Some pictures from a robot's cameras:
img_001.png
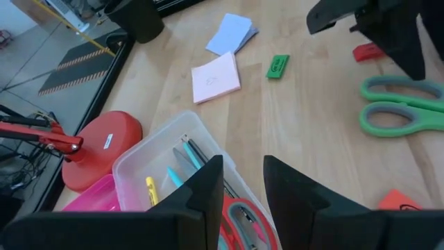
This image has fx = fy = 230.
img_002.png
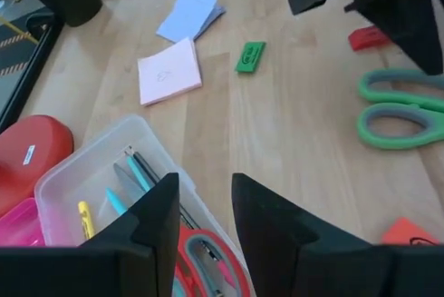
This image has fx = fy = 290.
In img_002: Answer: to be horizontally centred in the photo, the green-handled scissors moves left.
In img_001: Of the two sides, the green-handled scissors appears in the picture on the right.
